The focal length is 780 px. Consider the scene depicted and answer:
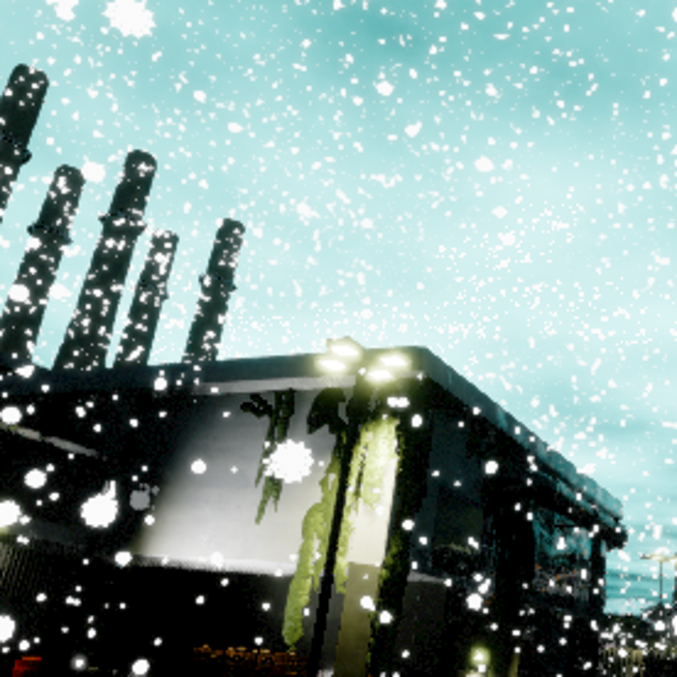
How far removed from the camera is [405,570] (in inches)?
818

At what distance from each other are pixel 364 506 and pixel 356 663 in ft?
12.5

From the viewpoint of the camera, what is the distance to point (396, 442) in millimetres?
21166

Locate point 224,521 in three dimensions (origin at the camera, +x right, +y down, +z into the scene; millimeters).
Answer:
(-2992, 5431, 24039)

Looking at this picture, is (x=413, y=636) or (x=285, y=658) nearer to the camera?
(x=285, y=658)

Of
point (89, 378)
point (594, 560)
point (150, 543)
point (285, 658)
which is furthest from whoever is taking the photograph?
point (594, 560)

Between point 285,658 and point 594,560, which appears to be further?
point 594,560

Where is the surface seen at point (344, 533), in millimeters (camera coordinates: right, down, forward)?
(379, 5326, 21418)

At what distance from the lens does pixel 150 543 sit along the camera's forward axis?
82.9ft

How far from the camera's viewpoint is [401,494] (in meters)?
21.0

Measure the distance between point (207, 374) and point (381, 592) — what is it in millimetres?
9016

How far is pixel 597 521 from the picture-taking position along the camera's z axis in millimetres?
31753

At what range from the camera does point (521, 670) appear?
26.9 m

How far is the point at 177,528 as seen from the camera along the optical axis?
24905mm

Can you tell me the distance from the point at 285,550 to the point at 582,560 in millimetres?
18504

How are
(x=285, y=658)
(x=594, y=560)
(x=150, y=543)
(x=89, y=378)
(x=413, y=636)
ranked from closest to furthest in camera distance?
(x=285, y=658) < (x=413, y=636) < (x=150, y=543) < (x=89, y=378) < (x=594, y=560)

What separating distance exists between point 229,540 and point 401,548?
5.56 meters

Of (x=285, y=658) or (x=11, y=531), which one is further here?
(x=11, y=531)

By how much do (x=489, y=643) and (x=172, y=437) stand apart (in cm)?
1242

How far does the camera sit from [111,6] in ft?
6.80

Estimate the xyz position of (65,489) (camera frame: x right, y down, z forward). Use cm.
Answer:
(-736, 442, 2457)

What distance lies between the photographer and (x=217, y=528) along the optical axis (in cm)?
2407

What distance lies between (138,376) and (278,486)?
21.3 ft
